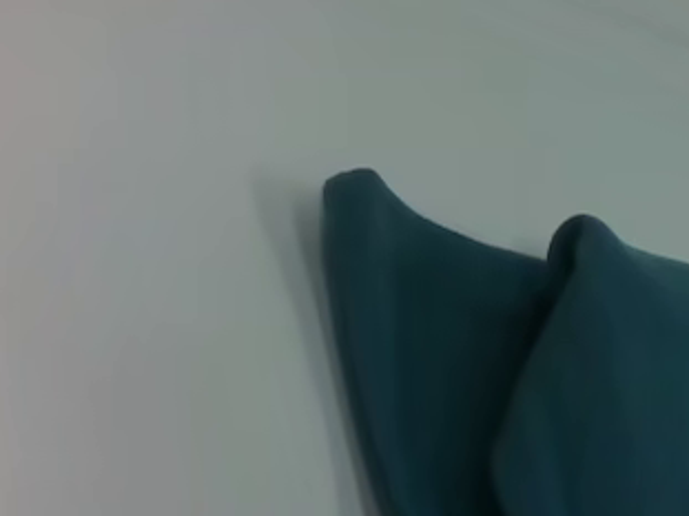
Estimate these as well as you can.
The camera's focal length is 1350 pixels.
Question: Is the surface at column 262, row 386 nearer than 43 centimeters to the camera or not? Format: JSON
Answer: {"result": true}

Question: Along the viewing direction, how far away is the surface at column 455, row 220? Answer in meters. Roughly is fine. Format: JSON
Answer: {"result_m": 0.34}

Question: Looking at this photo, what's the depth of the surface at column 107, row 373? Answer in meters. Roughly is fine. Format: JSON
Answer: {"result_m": 0.25}

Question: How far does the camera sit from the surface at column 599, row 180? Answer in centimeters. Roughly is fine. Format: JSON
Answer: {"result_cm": 39}

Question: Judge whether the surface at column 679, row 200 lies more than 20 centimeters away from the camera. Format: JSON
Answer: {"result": true}

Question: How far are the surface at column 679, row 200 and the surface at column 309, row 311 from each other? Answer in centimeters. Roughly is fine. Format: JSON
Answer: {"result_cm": 16}

